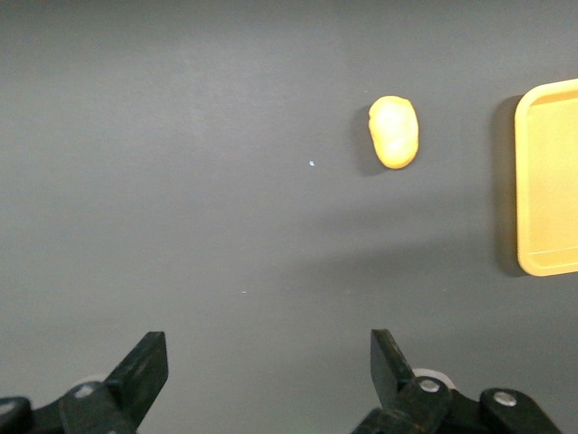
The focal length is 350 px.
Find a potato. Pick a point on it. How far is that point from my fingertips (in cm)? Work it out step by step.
Where the fingertips would meet: pixel (269, 353), depth ≈ 16.4 cm
Potato: pixel (395, 132), depth ≈ 43.9 cm
Ahead = object depth − fingertip depth = 43.9 − 16.4 = 27.5 cm
Right of the fingertips ≈ 14.0 cm
Down from the fingertips ≈ -17.3 cm
Distance = √(ahead² + right² + down²) = √(27.5² + 14.0² + (-17.3)²) = 35.4 cm
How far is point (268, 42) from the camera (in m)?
0.463
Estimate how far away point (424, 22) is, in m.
0.455
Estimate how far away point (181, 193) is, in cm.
50.8
